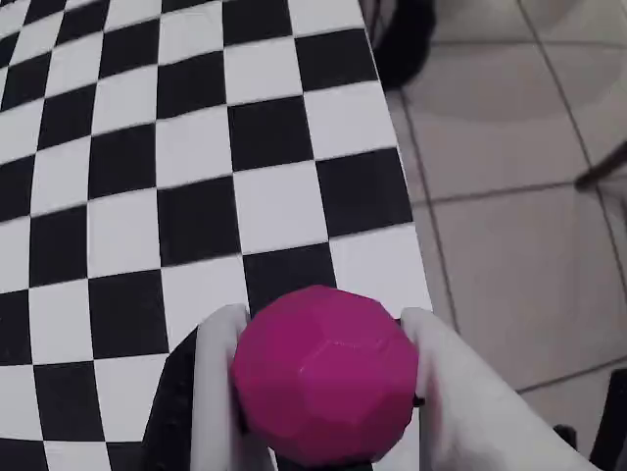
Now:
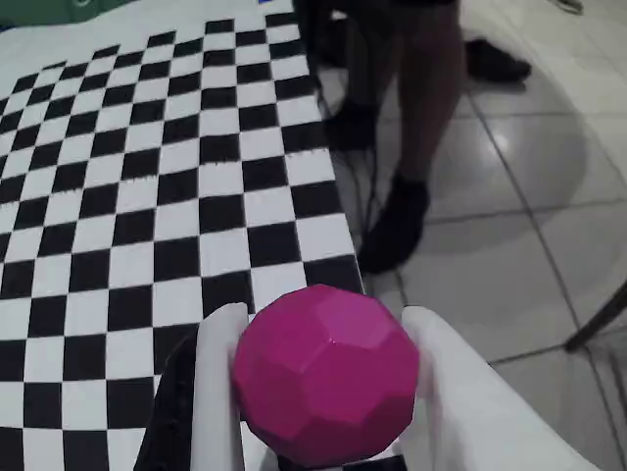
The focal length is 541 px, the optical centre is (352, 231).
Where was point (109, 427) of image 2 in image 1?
[30, 286]
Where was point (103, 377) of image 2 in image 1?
[26, 216]
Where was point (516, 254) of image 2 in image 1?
[526, 83]
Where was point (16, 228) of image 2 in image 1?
out of view
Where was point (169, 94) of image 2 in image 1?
out of view
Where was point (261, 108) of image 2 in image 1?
out of view
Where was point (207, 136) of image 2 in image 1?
out of view
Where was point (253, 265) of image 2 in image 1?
[225, 46]
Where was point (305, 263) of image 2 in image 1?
[295, 40]
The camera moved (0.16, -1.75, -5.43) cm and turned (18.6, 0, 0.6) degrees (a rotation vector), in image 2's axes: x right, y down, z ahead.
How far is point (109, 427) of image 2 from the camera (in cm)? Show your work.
Match in image 1: (30, 286)
Lens distortion: too large to triangulate
Depth ≈ 16.0 cm
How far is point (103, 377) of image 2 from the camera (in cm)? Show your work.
Match in image 1: (26, 216)
Lens distortion: too large to triangulate
Depth ≈ 17.2 cm
